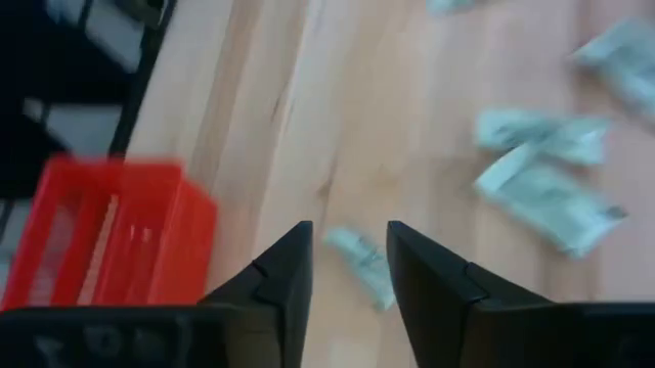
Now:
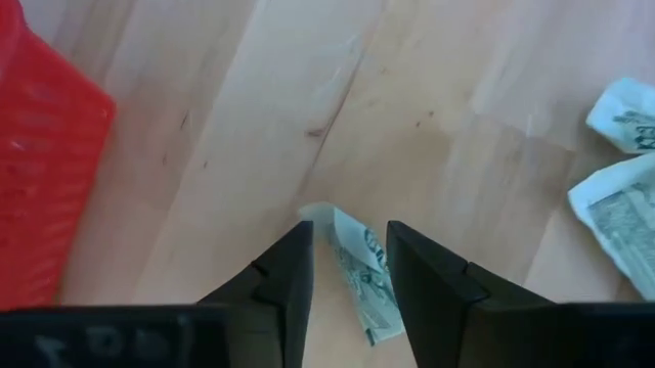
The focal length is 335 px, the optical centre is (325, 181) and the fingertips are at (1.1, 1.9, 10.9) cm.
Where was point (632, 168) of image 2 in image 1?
[517, 157]
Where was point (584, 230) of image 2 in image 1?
[500, 209]
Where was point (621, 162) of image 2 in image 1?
[507, 154]
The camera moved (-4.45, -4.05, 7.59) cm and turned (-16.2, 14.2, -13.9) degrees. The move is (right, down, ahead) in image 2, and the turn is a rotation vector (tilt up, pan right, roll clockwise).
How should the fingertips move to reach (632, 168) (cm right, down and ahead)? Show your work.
Same point in image 1: (517, 157)
Lens distortion: small
Without the rotation = (517, 157) rotated by (16.2, -14.2, 13.9) degrees = (435, 101)
Parallax in x = 435 - 632 = -197 px
Pixels from centre = 435 - 325 = 110 px
Depth = (focal length × move right - pixels from centre × move ahead) / parallax = (335 × (-4.45) - 110 × 7.59) / (-197) = (-1490.75 - 834.9) / (-197) = -2325.65 / (-197) = 11.8 cm
Right of the camera ≈ 11.0 cm
Down from the camera ≈ -0.5 cm
Offset = (right, down, depth) - fingertips = (11.0, -0.5, 11.8) - (1.1, 1.9, 10.9) = (9.9, -2.4, 0.9) cm
Between the fingers? no
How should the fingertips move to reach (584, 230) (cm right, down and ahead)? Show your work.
Same point in image 1: (500, 209)
Lens distortion: small
Without the rotation = (500, 209) rotated by (16.2, -14.2, 13.9) degrees = (406, 144)
Parallax in x = 406 - 584 = -178 px
Pixels from centre = 406 - 325 = 81 px
Depth = (focal length × move right - pixels from centre × move ahead) / parallax = (335 × (-4.45) - 81 × 7.59) / (-178) = (-1490.75 - 614.79) / (-178) = -2105.54 / (-178) = 11.8 cm
Right of the camera ≈ 9.3 cm
Down from the camera ≈ 1.7 cm
Offset = (right, down, depth) - fingertips = (9.3, 1.7, 11.8) - (1.1, 1.9, 10.9) = (8.2, -0.2, 0.9) cm
Between the fingers? no
